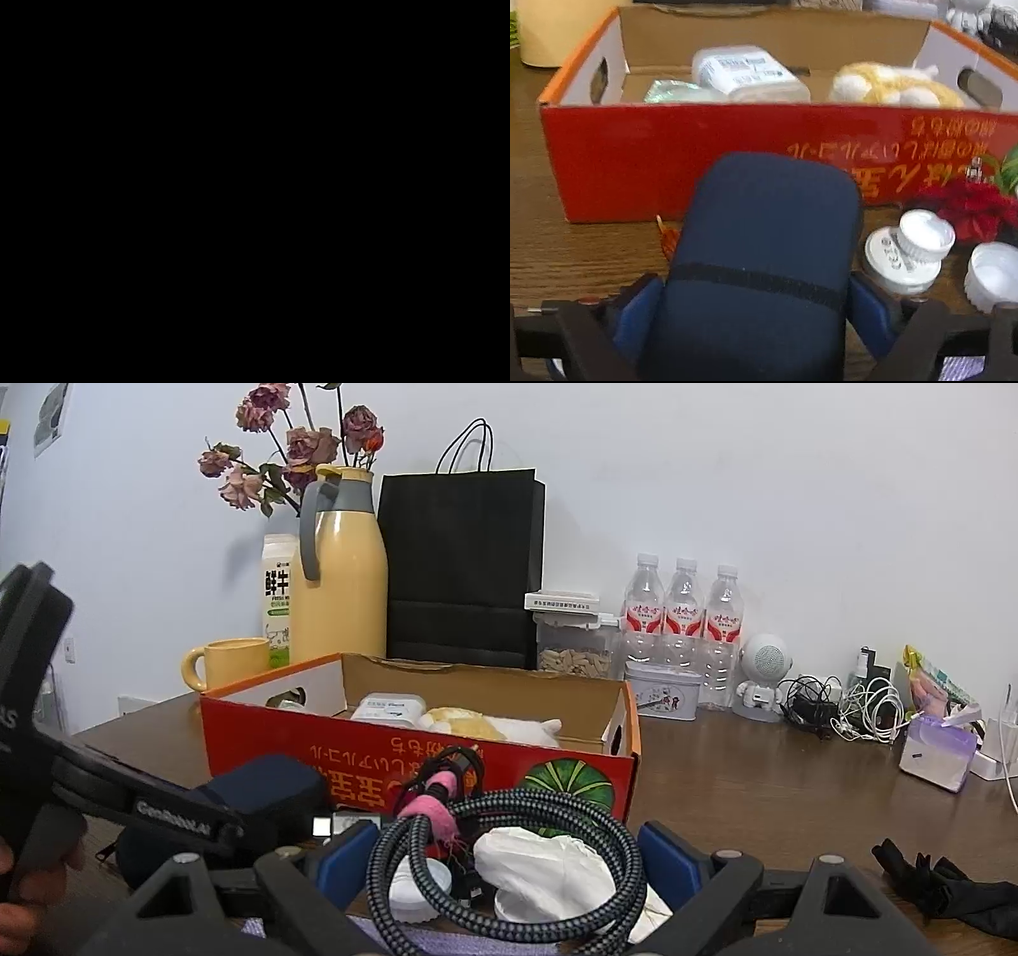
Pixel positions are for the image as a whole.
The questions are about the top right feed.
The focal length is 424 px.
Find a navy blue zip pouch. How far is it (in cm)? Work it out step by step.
Pixel: (763, 250)
Edges: (669, 269), (846, 290)
Span in pixels = √((846 - 669)² + (290 - 269)²) = 178 px
Real span ≈ 5.5 cm
Distance = focal length × real span / span in pixels = 424 × 5.5 / 178 = 13.1 cm
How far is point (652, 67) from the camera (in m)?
0.39
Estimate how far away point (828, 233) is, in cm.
13.3
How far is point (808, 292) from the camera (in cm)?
12.1
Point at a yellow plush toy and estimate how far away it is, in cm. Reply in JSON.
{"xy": [894, 83], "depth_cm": 25.1}
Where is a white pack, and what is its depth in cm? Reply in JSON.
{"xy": [746, 72], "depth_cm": 29.2}
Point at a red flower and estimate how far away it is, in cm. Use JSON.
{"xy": [978, 208], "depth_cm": 18.8}
